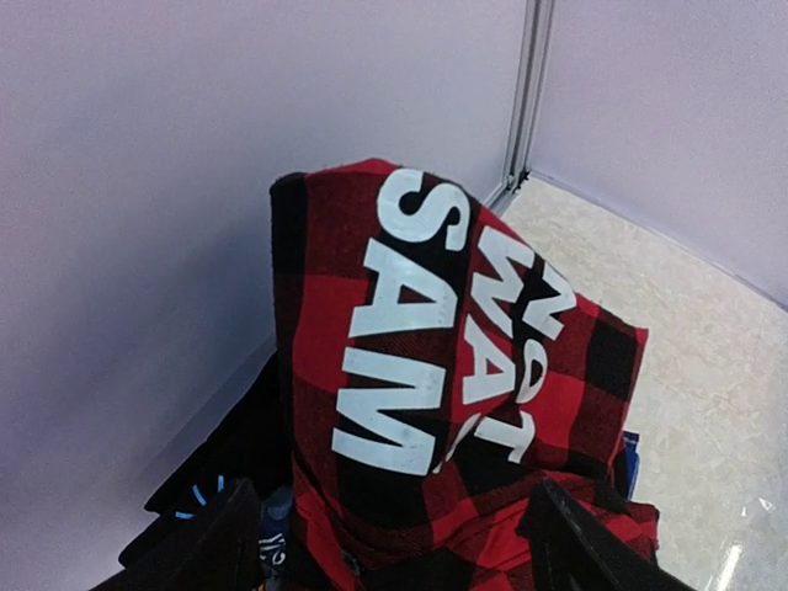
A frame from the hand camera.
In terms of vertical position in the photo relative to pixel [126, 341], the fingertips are further down.
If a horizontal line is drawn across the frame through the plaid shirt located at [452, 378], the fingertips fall below it.
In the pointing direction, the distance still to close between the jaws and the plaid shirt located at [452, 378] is 49 mm.
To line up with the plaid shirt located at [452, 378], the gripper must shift right.
